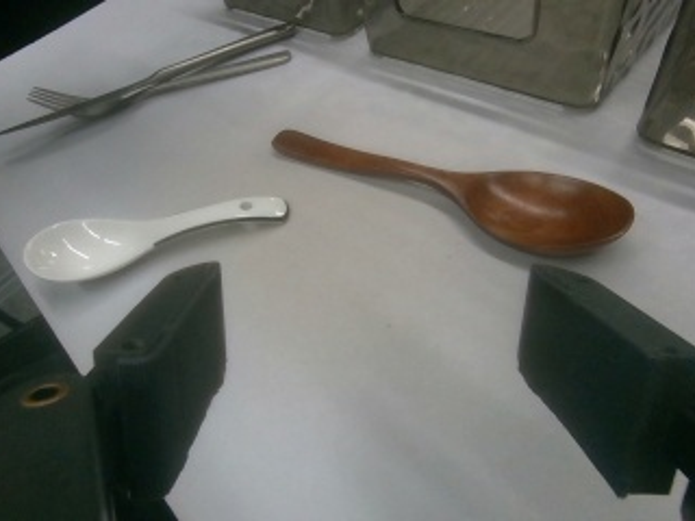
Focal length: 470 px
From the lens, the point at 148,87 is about 34 cm away.
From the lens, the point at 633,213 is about 19 cm away.
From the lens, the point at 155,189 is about 28 cm away.
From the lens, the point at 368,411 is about 17 cm away.
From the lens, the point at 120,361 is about 6 cm away.
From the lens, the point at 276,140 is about 27 cm away.
